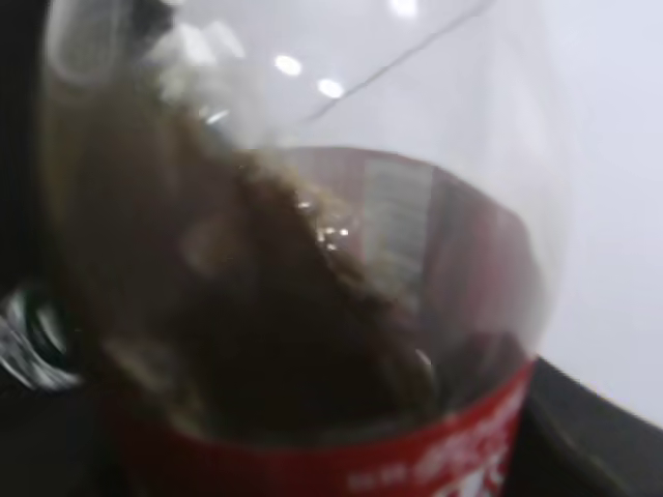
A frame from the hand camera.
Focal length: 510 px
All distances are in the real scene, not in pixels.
> how far apart the point at column 597, row 54 and the point at column 614, row 163
Roughly is fine. Tell me briefly.
Around 70mm.
> What distance is the point at column 614, row 163 from the camera at? Roughly is fine. Tell me briefly.
I'd estimate 307mm.
> distance from camera to the point at column 597, row 54? Roughly is fine. Tell me briefly.
It's about 318mm away.
